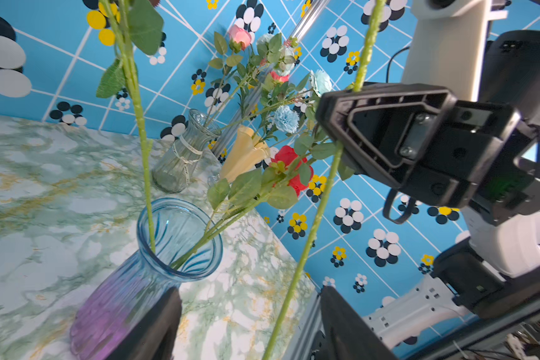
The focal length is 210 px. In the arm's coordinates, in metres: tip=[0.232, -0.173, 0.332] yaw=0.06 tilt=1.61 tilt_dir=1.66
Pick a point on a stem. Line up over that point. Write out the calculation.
Stem: at (122, 37)
Spot straight below the gripper: below the image
Offset right in the image ≈ -0.136 m
Offset up in the image ≈ 0.106 m
Image right, in the arm's axes = (cos(yaw), sin(yaw)) = (cos(0.06), sin(0.06)) = (0.998, 0.060)
Image up, in the arm's axes = (-sin(yaw), cos(yaw)) = (-0.060, 0.998)
Move = offset right · image right + offset up · image up = -0.136 · (0.998, 0.060) + 0.106 · (-0.060, 0.998) = (-0.142, 0.098) m
New position = tip + move = (0.232, -0.173) + (-0.142, 0.098) = (0.090, -0.075) m
Length of the move = √((-0.142)² + 0.098²) = 0.173 m
Lined up before the move (within 0.02 m)? 0.173 ≥ 0.02, so no
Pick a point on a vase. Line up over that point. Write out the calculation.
Vase: at (130, 291)
Spot straight below the gripper: below the image
Offset right in the image ≈ -0.032 m
Offset up in the image ≈ 0.106 m
Image right, in the arm's axes = (cos(yaw), sin(yaw)) = (cos(0.06), sin(0.06)) = (0.998, 0.060)
Image up, in the arm's axes = (-sin(yaw), cos(yaw)) = (-0.060, 0.998)
Move = offset right · image right + offset up · image up = -0.032 · (0.998, 0.060) + 0.106 · (-0.060, 0.998) = (-0.038, 0.104) m
New position = tip + move = (0.232, -0.173) + (-0.038, 0.104) = (0.194, -0.069) m
Length of the move = √((-0.038)² + 0.104²) = 0.111 m
Lined up before the move (within 0.02 m)? 0.111 ≥ 0.02, so no
